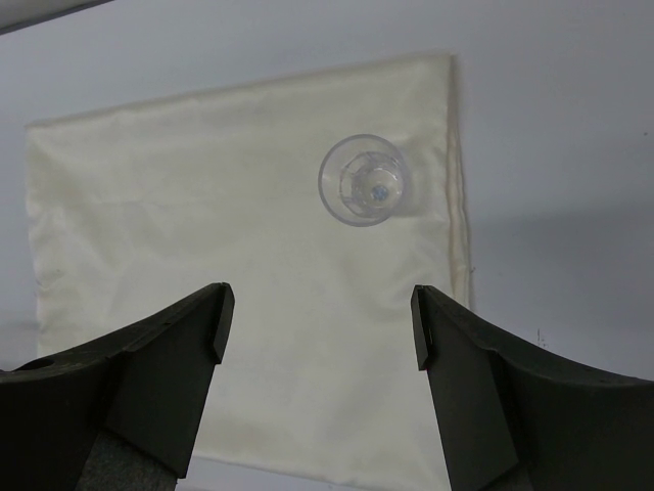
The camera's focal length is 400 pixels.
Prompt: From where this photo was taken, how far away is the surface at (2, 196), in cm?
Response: 47.2

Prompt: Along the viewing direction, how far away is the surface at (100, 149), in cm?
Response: 42.4

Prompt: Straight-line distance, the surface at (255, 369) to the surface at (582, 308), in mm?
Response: 286

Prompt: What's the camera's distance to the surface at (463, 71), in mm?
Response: 320

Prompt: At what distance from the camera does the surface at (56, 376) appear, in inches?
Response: 2.5

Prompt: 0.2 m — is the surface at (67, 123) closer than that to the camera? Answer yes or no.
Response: no

